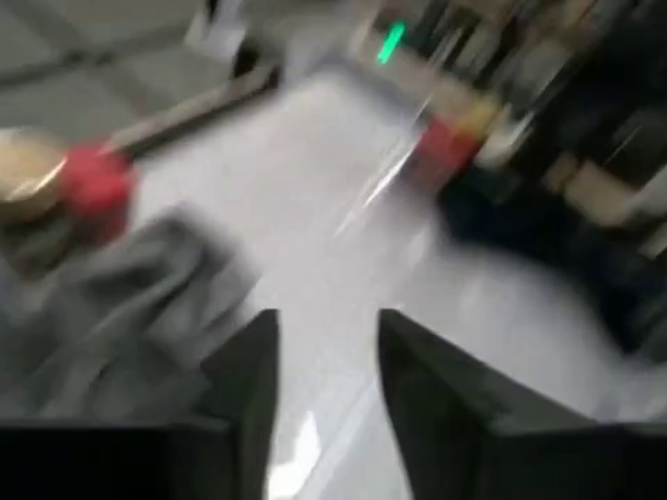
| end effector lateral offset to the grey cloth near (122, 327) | 13 centimeters to the left |
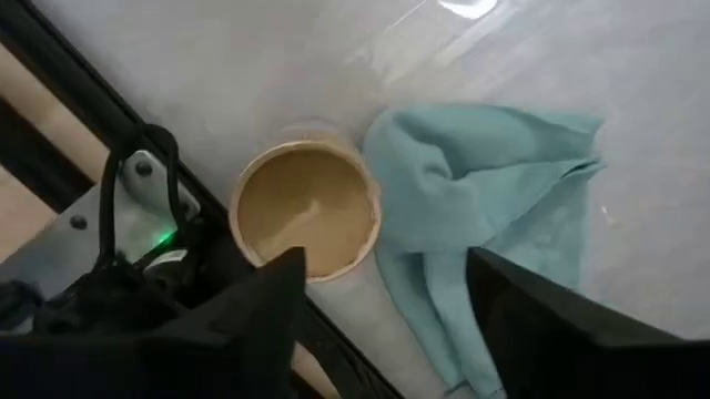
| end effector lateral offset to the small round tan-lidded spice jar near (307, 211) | 3 centimeters to the left |
